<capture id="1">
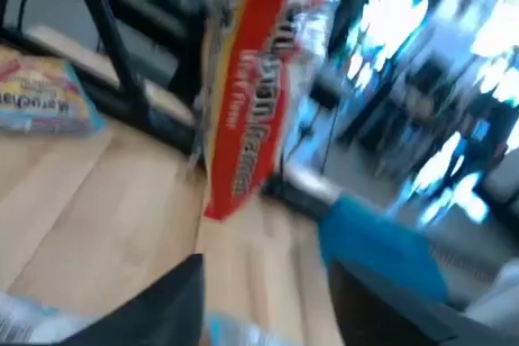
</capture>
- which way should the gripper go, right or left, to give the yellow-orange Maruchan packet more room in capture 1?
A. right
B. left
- A
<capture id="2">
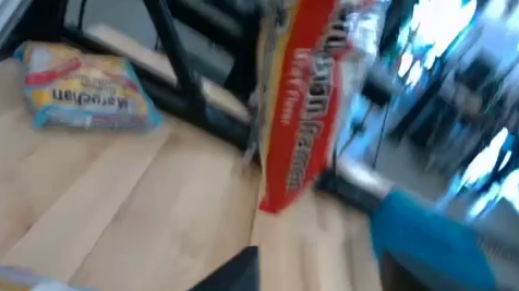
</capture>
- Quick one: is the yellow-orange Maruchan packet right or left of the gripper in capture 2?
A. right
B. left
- B
